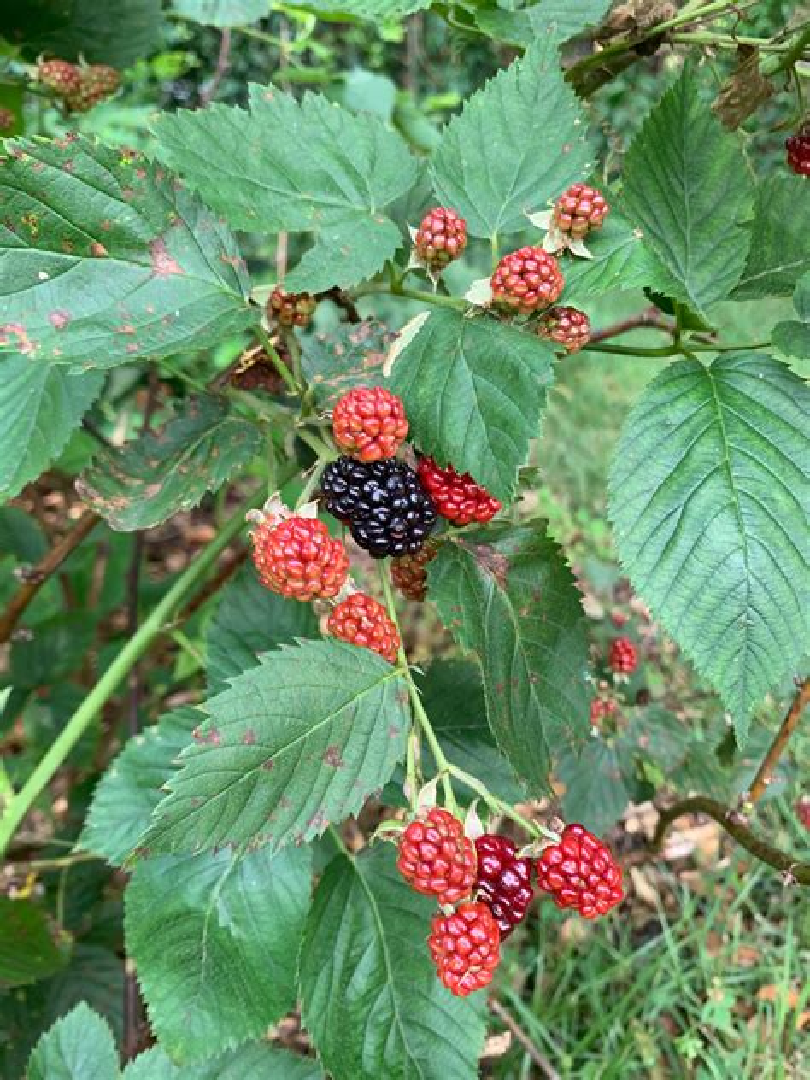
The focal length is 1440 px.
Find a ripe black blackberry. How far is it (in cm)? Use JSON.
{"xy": [380, 504], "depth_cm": 25.2}
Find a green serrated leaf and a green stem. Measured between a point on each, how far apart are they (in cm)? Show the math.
Green serrated leaf: pixel (287, 751), depth ≈ 24.7 cm
Green stem: pixel (417, 701), depth ≈ 25.9 cm
Offset in the image plane ≈ 2.4 cm
Depth offset = 25.9 − 24.7 = 1.2 cm
Distance = √(offset in the image plane² + depth offset²) = √(2.4² + 1.2²) = 2.7 cm
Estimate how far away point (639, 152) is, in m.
0.265
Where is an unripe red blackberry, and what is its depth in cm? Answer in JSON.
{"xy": [438, 856], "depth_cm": 23.9}
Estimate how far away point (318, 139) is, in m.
0.281
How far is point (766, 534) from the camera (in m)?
0.252
